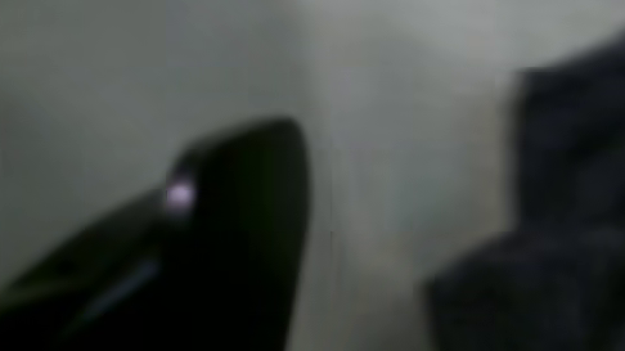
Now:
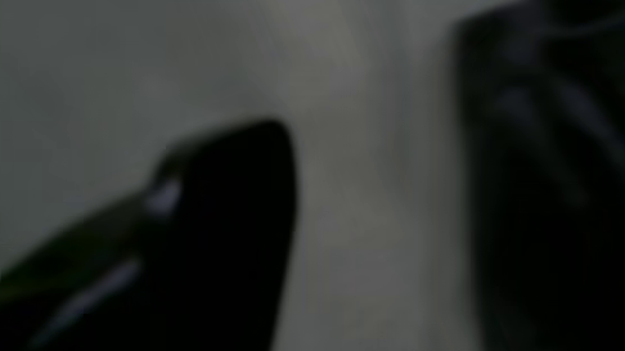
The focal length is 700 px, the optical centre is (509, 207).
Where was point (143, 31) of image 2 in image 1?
hidden
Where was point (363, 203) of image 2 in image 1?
out of view
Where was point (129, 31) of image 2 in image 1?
out of view
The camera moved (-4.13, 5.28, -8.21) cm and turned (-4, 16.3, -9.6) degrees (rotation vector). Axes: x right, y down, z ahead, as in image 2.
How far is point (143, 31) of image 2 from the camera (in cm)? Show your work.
In image 1: hidden, so can't triangulate
Depth ≈ 21.0 cm
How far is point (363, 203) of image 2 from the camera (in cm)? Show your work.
In image 1: out of view, so can't triangulate
Depth ≈ 21.8 cm
